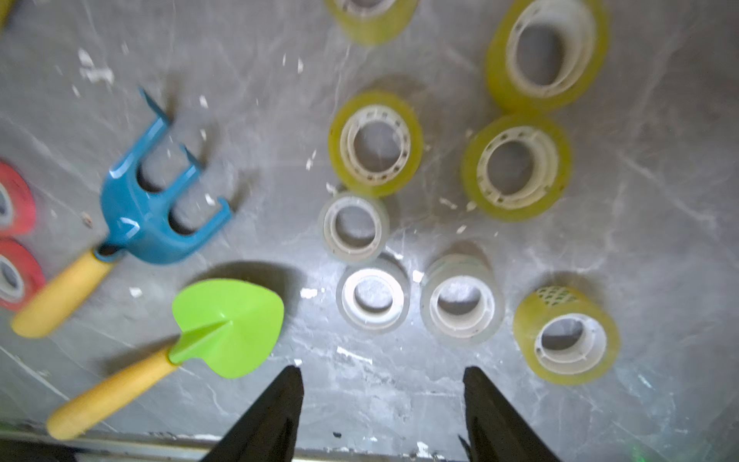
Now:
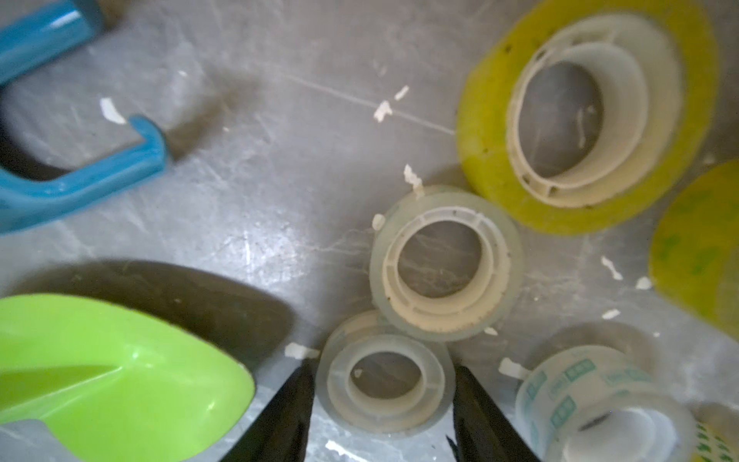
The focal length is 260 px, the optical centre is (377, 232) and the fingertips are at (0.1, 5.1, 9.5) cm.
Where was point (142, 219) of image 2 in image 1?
[227, 242]
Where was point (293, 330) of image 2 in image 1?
[301, 281]
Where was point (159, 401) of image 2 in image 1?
[249, 331]
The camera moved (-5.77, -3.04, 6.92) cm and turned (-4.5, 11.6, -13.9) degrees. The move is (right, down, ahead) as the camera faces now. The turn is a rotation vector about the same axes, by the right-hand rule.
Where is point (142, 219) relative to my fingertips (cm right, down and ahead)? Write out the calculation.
Match in image 1: (227, 242)
Lens distortion: small
With the camera's turn undone = (227, 242) rotated by (4.5, -11.6, 13.9) degrees = (151, 172)
Shift in y = 172 - 219 = -47 px
Pixels from centre = 172 - 232 = -60 px
Depth = (focal length × move down - pixels from centre × move ahead) / shift = (260 × (-3.04) - (-60) × 6.92) / (-47) = (-790.4 - (-415.2)) / (-47) = -375.2 / (-47) = 8.0 cm
Right of the camera = (x - centre x) × depth / focal length = (142 - 377) × 8.0 / 260 = -7.2 cm
Down from the camera = (y - centre y) × depth / focal length = (219 - 232) × 8.0 / 260 = -0.4 cm
Offset = (right, down, depth) - fingertips = (-7.2, -0.4, 8.0) - (0.1, 5.1, 9.5) = (-7.3, -5.5, -1.5) cm
Between the fingers? no
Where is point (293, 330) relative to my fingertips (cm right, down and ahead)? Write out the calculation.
Match in image 1: (301, 281)
Lens distortion: small
With the camera's turn undone = (301, 281) rotated by (4.5, -11.6, 13.9) degrees = (233, 236)
Shift in y = 236 - 330 = -94 px
Pixels from centre = 236 - 232 = 4 px
Depth = (focal length × move down - pixels from centre × move ahead) / shift = (260 × (-3.04) - 4 × 6.92) / (-94) = (-790.4 - 27.68) / (-94) = -818.08 / (-94) = 8.7 cm
Right of the camera ≈ -2.8 cm
Down from the camera ≈ 3.1 cm
Offset = (right, down, depth) - fingertips = (-2.8, 3.1, 8.7) - (0.1, 5.1, 9.5) = (-2.9, -2.0, -0.8) cm
Between the fingers? no
